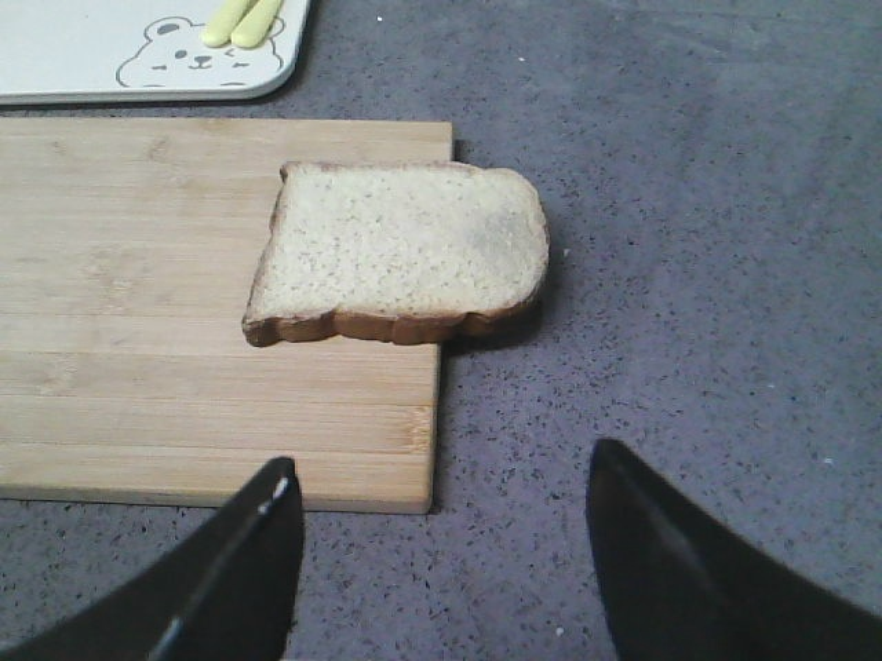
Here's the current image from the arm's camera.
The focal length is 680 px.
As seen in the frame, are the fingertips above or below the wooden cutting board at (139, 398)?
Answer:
below
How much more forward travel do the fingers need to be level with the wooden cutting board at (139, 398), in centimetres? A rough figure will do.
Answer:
17 cm
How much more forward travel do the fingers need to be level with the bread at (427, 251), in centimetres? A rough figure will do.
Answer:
22 cm
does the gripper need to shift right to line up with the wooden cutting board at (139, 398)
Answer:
no
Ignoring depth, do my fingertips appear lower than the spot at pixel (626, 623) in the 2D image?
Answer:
no
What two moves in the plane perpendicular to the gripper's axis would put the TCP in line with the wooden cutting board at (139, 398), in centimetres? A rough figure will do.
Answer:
13 cm left, 7 cm down
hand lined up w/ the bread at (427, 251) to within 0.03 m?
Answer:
yes
